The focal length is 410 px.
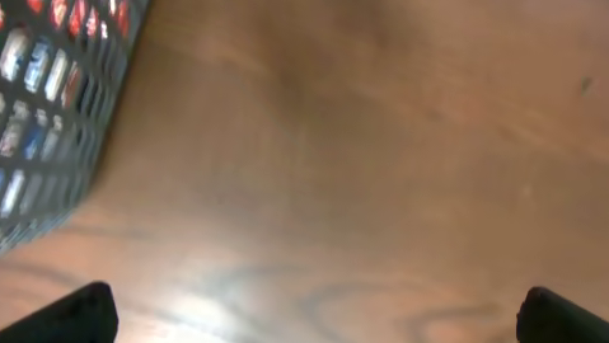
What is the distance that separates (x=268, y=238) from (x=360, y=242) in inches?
3.67

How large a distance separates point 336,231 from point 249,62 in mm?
195

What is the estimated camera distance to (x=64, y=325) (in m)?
0.08

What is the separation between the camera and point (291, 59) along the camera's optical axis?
0.43 m

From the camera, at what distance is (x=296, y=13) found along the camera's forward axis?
433mm

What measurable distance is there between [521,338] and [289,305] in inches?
13.36

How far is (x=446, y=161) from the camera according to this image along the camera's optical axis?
1.437 ft

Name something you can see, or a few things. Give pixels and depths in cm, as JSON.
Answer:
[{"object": "basket", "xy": [23, 99], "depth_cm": 21.6}]

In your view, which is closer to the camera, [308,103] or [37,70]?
[37,70]

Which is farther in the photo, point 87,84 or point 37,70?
point 87,84

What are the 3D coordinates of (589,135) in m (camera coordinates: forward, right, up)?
(0.456, 0.326, 0.042)

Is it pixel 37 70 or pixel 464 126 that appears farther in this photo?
pixel 464 126

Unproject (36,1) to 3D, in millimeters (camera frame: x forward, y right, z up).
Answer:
(198, -127, 81)

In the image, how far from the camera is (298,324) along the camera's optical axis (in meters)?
0.41

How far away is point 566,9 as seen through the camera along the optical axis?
0.46 m

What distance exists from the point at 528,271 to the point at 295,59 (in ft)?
1.11

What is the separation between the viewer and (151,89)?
41.3cm

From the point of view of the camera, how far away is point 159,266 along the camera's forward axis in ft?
1.32
